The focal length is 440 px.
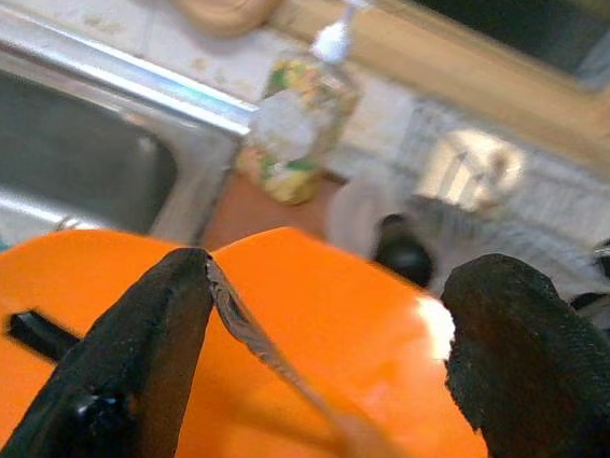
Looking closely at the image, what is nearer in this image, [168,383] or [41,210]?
[168,383]

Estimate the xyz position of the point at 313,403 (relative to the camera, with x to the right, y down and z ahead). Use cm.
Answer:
(0.4, 9.0, 22.2)

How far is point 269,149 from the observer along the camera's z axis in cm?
40.0

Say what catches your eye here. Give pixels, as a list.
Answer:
- thin brown utensil (279, 359)

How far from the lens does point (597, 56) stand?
0.544 metres

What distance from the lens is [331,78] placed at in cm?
36.5

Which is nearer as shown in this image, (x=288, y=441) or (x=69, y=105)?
(x=288, y=441)

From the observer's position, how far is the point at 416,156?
516 mm

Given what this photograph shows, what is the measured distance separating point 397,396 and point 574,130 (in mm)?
450

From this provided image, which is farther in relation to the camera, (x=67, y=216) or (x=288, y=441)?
(x=67, y=216)

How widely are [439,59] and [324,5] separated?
0.465 ft

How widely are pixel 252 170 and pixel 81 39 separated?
262 mm

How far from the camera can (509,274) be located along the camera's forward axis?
3.36 inches

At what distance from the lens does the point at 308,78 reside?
0.366 m

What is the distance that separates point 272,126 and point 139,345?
1.139 feet

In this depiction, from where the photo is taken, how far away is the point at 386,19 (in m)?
0.485

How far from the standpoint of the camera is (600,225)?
56.0 cm

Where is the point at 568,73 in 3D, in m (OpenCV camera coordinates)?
(0.337, -0.199, 0.552)
